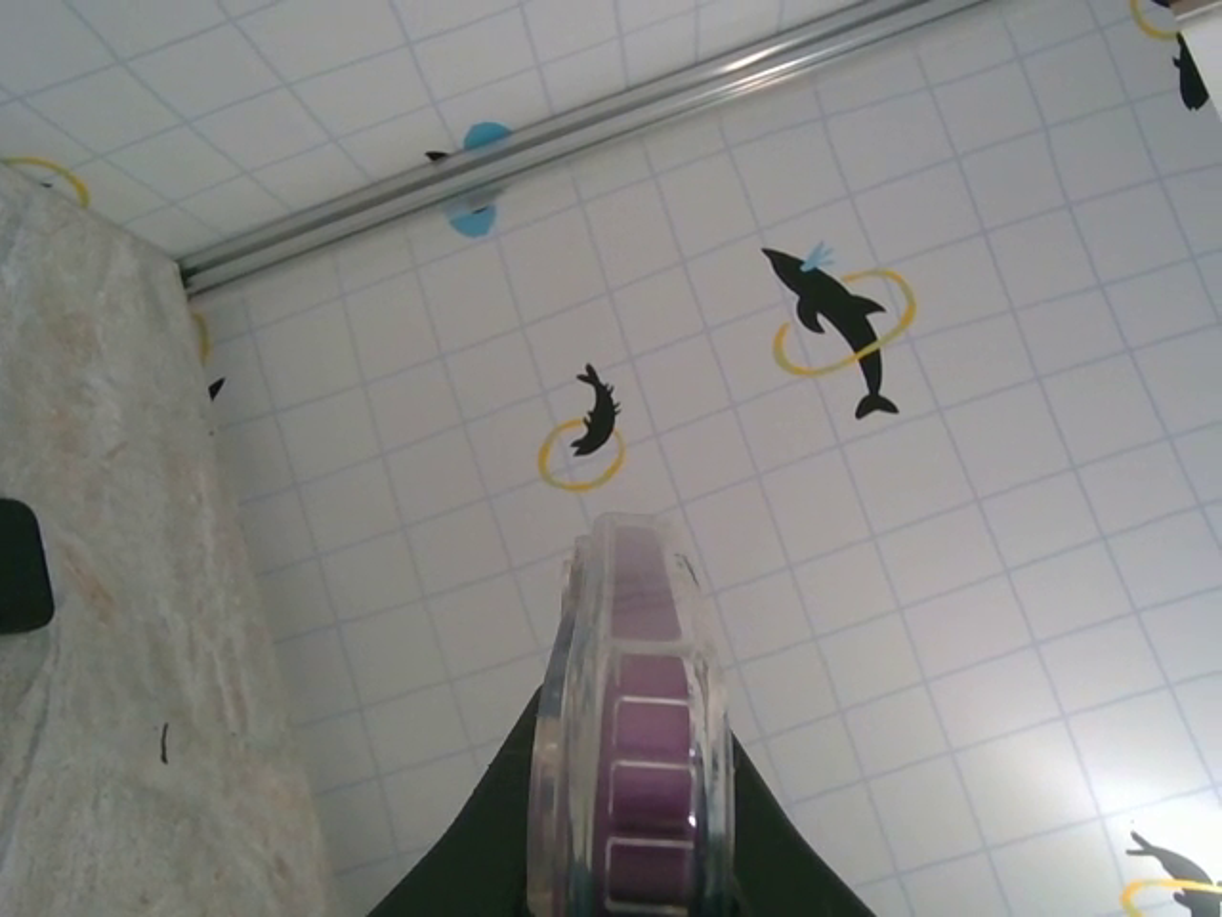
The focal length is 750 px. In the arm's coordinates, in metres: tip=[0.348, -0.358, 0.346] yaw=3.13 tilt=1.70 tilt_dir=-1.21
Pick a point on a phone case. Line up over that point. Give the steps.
Phone case: pixel (640, 726)
Going straight down, the gripper lands: left of the image
Offset right in the image ≈ -0.010 m, ignoring height (the point only appears right of the landing spot because of the viewpoint)
Offset up in the image ≈ -0.027 m
Image right, in the arm's axes = (cos(yaw), sin(yaw)) = (cos(3.13), sin(3.13)) = (-1.000, 0.012)
Image up, in the arm's axes = (-sin(yaw), cos(yaw)) = (-0.012, -1.000)
Move = offset right · image right + offset up · image up = -0.010 · (-1.000, 0.012) + (-0.027) · (-0.012, -1.000) = (0.010, 0.027) m
Goal = tip + move = (0.348, -0.358) + (0.010, 0.027) = (0.358, -0.331) m
Distance to move = √(0.010² + 0.027²) = 0.029 m
Lined up before moving (within 0.02 m)? 0.029 ≥ 0.02, so no
